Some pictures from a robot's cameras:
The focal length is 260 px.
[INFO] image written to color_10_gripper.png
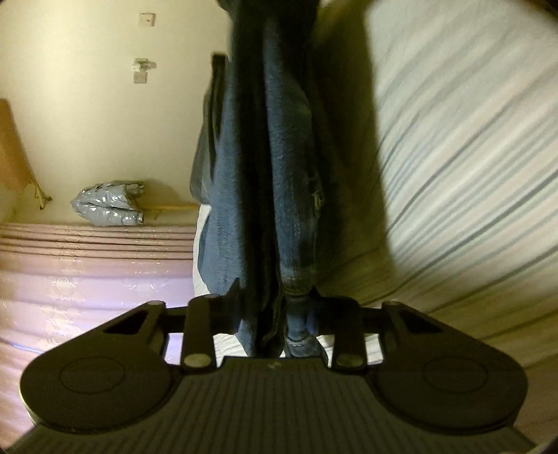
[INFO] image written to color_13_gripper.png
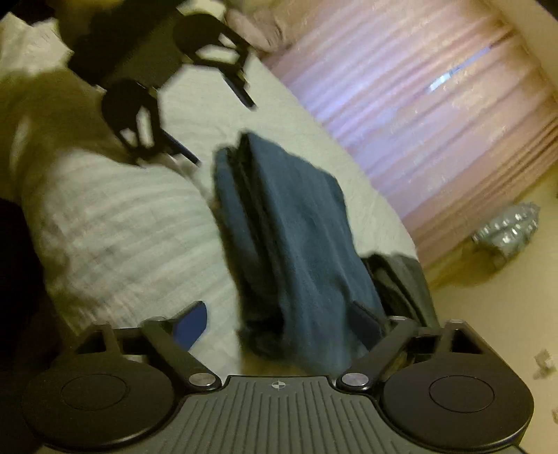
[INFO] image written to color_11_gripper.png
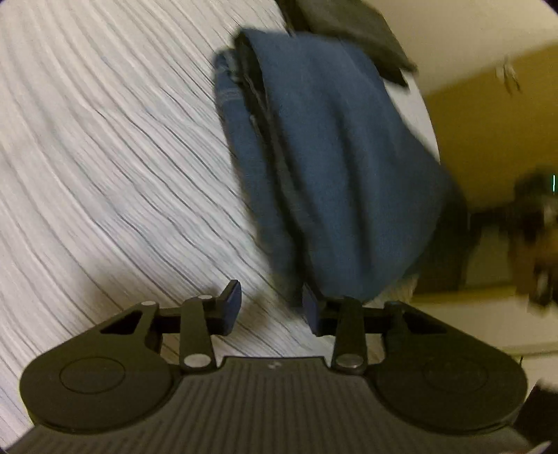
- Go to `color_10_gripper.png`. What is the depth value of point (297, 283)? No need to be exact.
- 10 cm.
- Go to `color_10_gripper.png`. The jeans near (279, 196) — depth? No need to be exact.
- 9 cm.
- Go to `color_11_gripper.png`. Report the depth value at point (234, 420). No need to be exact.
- 4 cm.
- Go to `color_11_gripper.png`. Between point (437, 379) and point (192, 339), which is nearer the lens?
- Point (437, 379).
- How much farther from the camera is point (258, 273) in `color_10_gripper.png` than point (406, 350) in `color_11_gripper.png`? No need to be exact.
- 5 cm.
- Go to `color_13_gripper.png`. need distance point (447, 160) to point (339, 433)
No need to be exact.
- 206 cm.
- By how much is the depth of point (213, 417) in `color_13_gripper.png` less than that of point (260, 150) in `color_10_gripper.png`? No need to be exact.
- 6 cm.
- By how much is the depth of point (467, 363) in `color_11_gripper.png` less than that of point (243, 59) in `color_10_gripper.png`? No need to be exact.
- 4 cm.
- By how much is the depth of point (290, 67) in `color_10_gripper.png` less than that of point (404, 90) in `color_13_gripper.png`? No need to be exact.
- 141 cm.
